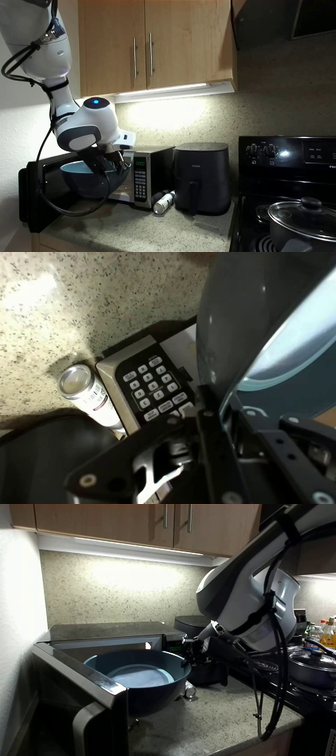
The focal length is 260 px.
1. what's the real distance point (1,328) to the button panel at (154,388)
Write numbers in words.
eighteen centimetres
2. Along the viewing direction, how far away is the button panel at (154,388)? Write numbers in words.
thirty-two centimetres
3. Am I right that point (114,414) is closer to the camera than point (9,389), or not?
no
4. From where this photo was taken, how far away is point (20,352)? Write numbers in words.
thirty-one centimetres
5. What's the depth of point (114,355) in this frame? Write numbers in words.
thirty-six centimetres
